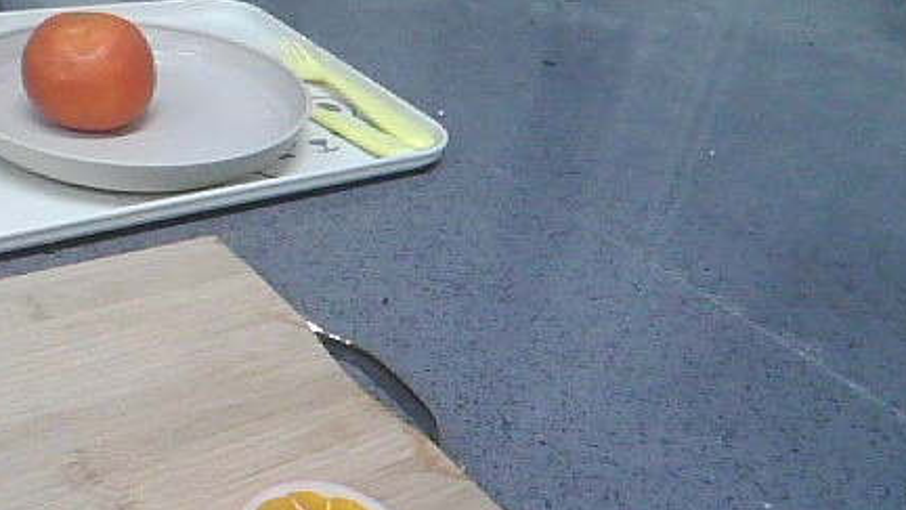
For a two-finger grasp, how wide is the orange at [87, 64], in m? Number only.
0.069
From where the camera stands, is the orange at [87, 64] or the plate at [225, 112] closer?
orange
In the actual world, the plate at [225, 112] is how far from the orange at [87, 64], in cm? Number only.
11.1
